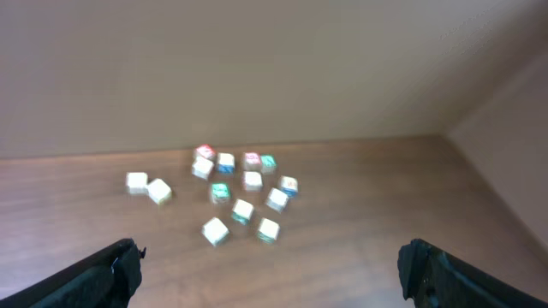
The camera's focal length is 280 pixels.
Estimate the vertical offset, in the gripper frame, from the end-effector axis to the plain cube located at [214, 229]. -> Move 10.6 inches down.
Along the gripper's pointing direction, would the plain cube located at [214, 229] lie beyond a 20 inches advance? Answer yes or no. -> No.
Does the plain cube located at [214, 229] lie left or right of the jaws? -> Confirmed: left.
